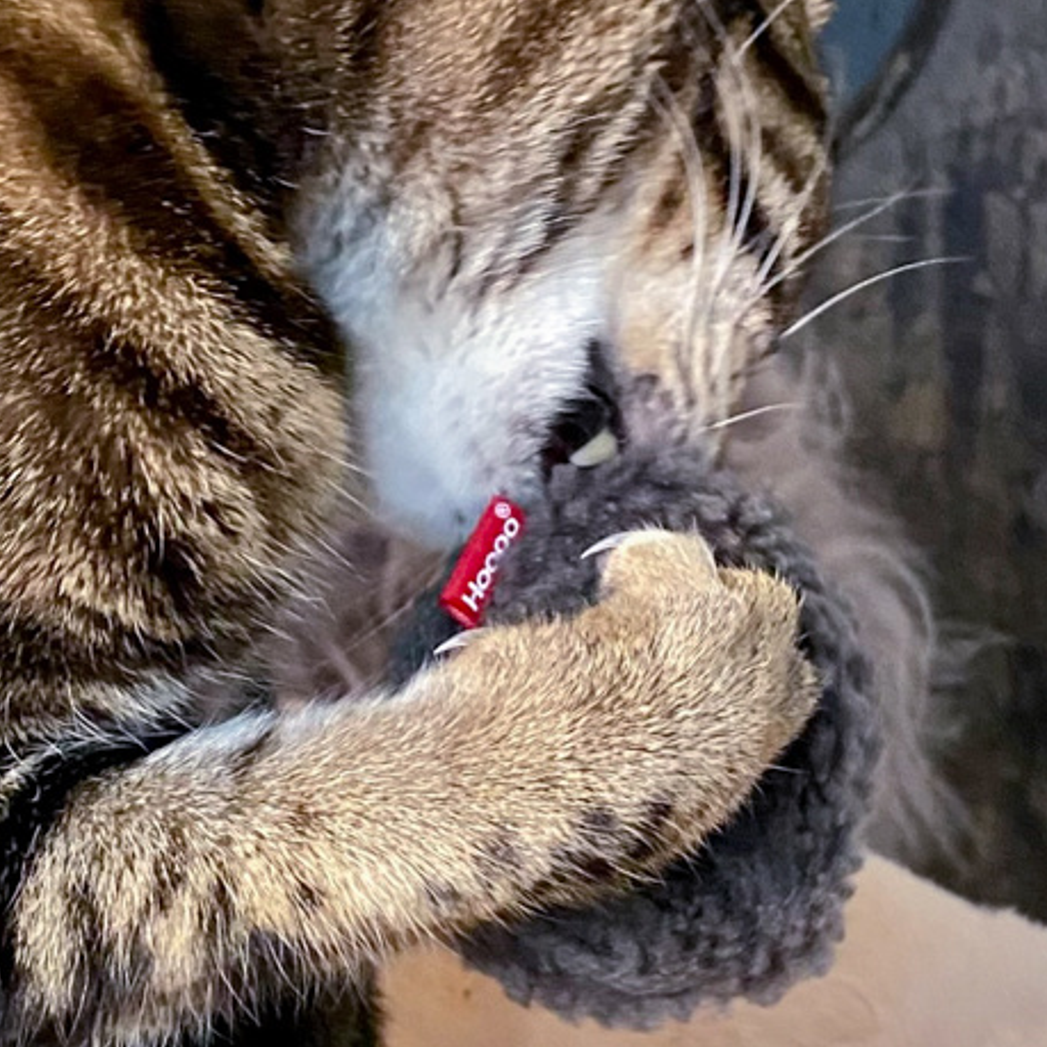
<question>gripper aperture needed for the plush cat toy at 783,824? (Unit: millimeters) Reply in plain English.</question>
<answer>The plush cat toy at 783,824 is roughly 75 millimeters across.</answer>
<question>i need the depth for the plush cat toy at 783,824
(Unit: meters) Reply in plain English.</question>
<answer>Seen from the camera, the plush cat toy at 783,824 lies at a depth of 0.397 meters.</answer>
